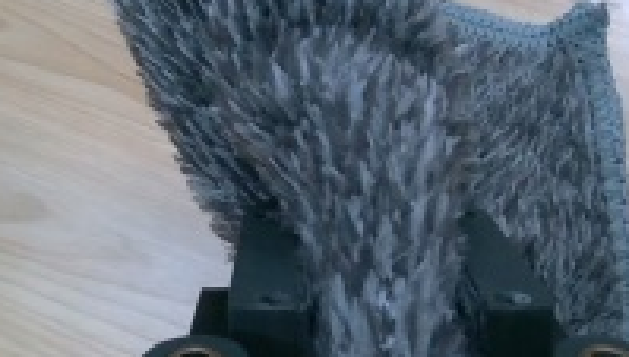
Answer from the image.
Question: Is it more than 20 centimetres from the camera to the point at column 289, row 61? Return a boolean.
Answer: False

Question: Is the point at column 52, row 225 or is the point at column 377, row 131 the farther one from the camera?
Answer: From the camera's viewpoint, the farther of the point at column 52, row 225 and the point at column 377, row 131 is the point at column 52, row 225.

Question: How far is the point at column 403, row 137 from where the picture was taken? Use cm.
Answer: The camera sees the point at column 403, row 137 at a depth of 8.4 centimetres.

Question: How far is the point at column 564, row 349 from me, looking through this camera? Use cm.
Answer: The z-distance from the camera to the point at column 564, row 349 is 7.2 centimetres.

